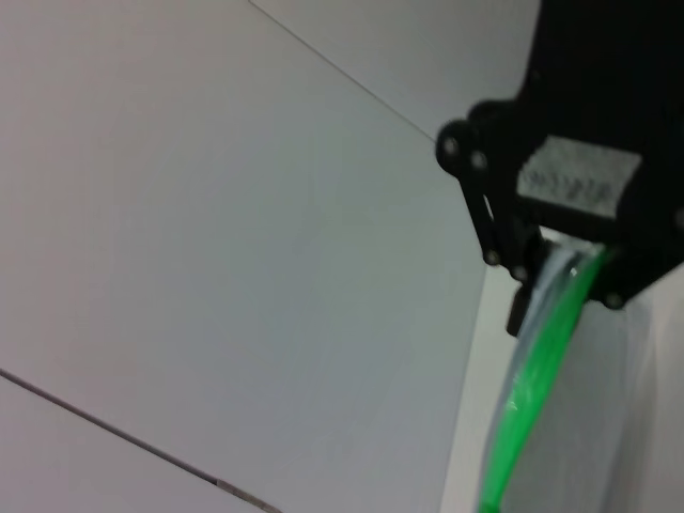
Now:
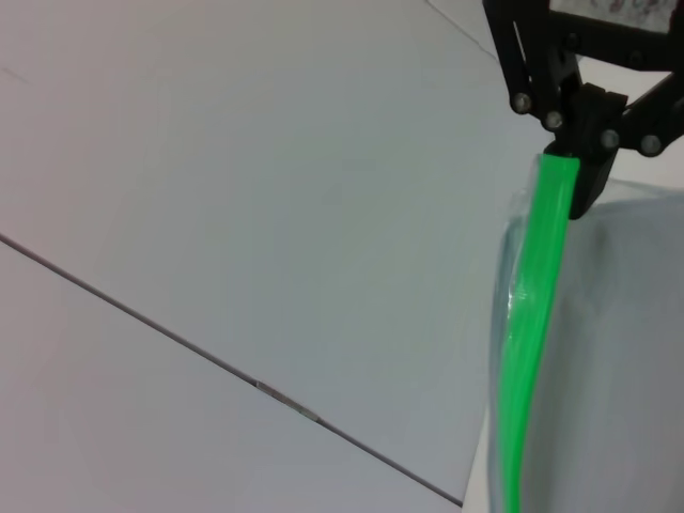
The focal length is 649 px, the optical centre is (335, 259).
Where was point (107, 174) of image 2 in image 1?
[93, 271]
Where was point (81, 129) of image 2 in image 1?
[68, 229]
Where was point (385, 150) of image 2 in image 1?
[357, 234]
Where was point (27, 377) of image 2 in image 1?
[16, 478]
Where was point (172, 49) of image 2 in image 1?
[154, 148]
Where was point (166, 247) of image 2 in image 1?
[151, 339]
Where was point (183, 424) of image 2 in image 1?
out of view
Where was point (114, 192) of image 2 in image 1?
[100, 288]
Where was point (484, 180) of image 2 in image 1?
[451, 258]
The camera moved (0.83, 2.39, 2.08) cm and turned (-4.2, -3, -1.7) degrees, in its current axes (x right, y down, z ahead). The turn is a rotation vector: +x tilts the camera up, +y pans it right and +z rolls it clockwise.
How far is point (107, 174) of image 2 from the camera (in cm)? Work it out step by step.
Same point in image 1: (93, 271)
Lens distortion: small
Without the rotation = (93, 271) rotated by (4.2, 3, 1.7) degrees = (131, 217)
Shift in y = 217 - 174 = 43 px
Pixels from centre = 217 - 259 = -42 px
Depth = (focal length * move down - pixels from centre * move ahead) / shift = (649 * 2.39 - (-42) * 2.08) / 43 = (1551.11 - (-87.36)) / 43 = 1638.47 / 43 = 38.1 cm
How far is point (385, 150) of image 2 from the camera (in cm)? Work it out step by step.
Same point in image 1: (357, 234)
Lens distortion: small
Without the rotation = (357, 234) rotated by (4.2, 3, 1.7) degrees = (393, 187)
Shift in y = 187 - 150 = 37 px
Pixels from centre = 187 - 259 = -72 px
Depth = (focal length * move down - pixels from centre * move ahead) / shift = (649 * 2.39 - (-72) * 2.08) / 37 = (1551.11 - (-149.76)) / 37 = 1700.87 / 37 = 46.0 cm
